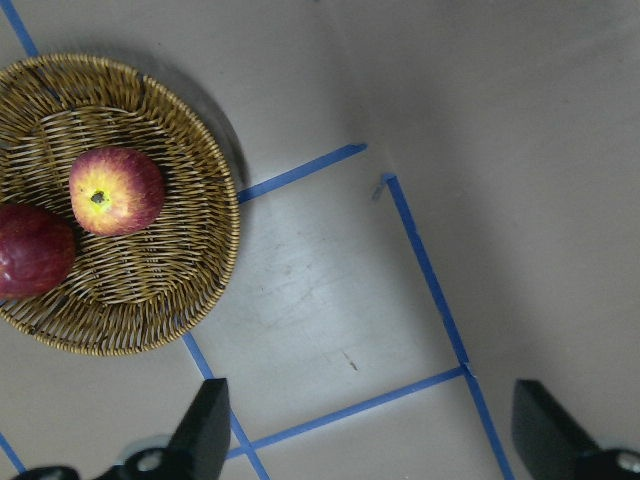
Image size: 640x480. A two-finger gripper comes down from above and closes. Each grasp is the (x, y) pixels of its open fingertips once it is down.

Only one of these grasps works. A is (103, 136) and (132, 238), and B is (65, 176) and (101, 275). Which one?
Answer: A

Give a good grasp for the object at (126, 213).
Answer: [[95, 135], [145, 240]]

